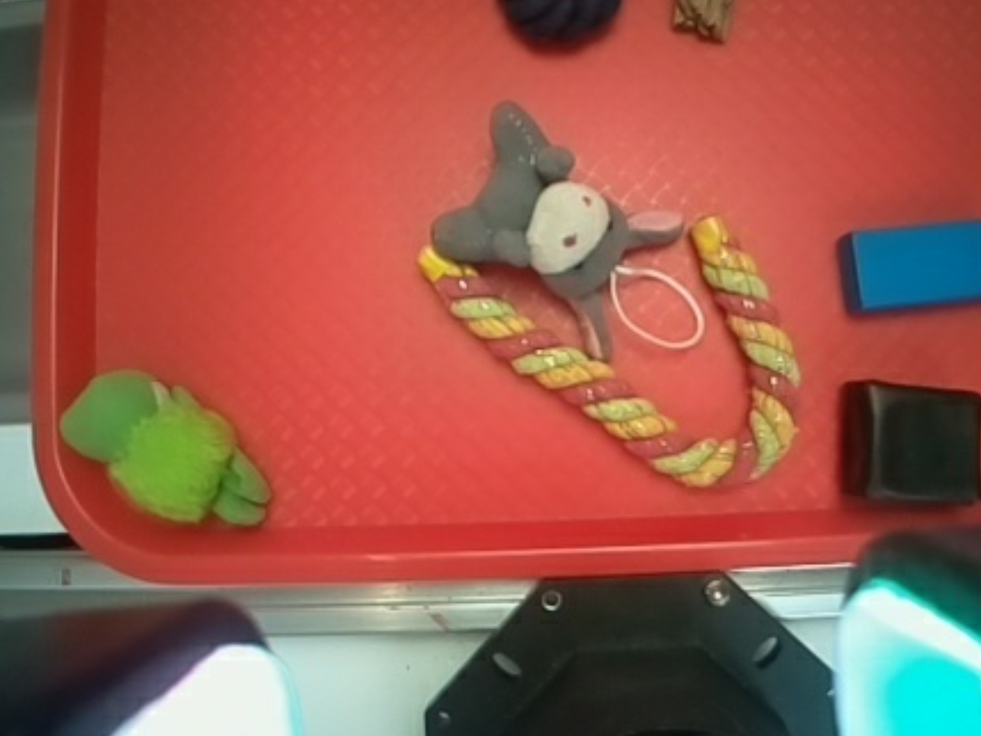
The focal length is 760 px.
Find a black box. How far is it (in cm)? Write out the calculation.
Position in the image: (911, 444)
Opposite edges: (912, 387), (912, 501)
Size in the image = 501 - 387 = 114 px
Real size ≈ 4.5 cm
Depth = focal length × real size / size in the image = 760 × 4.5 / 114 = 30.0 cm
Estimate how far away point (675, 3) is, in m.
0.324
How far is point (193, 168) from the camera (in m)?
0.313
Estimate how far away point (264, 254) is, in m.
0.311
